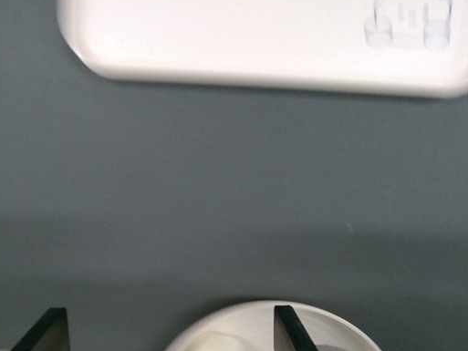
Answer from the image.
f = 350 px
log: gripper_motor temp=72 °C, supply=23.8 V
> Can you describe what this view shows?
A plain dark grey surface fills most of the view. A white object with rounded corners runs along the top, with a clear, see-through item on it at the right, and part of a round white object shows at the bottom. Two dark gripper fingers poke in from the bottom edge.
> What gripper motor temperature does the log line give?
The log line gives a gripper motor temperature of 72 °C.
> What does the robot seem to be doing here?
It may be getting ready to pick up or place something among the white objects, but the photo doesn't make the task certain.
> In its own camera frame, must the tool tip rise or drop to point straight at the point near (347,342)?
In the wrist camera frame, the gripper points at the point near (347,342) by going down.
> how much left or right till im lined up with the point near (347,342)
The lateral offset of the point near (347,342) from the gripper fingertips is 13.1 cm to the right.
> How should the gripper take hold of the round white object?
Gently, by its rim, keeping it level.
> Figure out the three-component gripper-frame offset to the point near (265,29).
The gripper-frame move from the fingertips to the point near (265,29) is 6.1 cm to the right, 17.4 cm up and 10.6 cm forward.
